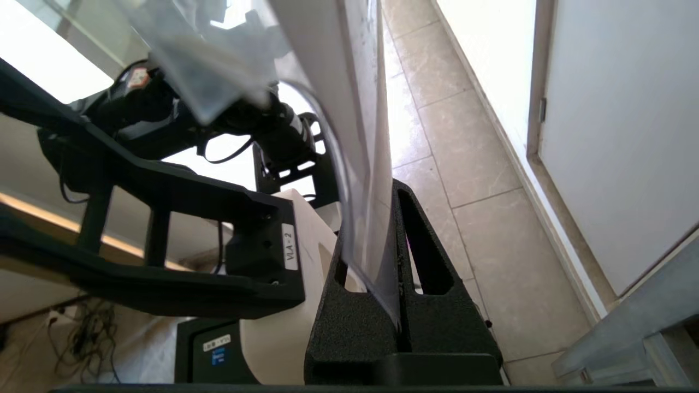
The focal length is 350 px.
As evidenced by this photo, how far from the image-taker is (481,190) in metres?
1.47

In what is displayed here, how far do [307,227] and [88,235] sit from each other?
17.1cm

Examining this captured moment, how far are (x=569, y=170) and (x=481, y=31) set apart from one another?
0.64 metres

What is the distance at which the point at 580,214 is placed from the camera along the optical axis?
1.02 m

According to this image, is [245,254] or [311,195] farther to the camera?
[311,195]

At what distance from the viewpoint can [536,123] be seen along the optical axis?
1.11 meters

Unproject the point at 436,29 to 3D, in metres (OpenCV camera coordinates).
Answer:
(0.501, -0.965, 2.042)

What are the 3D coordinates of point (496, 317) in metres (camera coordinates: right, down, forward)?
(0.513, 0.424, 1.225)

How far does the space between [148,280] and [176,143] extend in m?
0.40

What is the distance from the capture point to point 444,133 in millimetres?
1671

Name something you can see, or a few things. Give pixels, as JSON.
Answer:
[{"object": "thin sheet", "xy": [371, 207]}]

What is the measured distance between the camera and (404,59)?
2024 millimetres

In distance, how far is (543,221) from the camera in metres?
1.28

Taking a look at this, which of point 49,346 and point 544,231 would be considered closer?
point 544,231

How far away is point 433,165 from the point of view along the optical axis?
161.4cm

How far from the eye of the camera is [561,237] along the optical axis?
1.16 metres

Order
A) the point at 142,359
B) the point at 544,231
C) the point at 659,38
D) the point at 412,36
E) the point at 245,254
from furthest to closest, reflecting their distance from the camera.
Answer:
the point at 412,36
the point at 142,359
the point at 544,231
the point at 659,38
the point at 245,254

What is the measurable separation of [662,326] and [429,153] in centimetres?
139.3
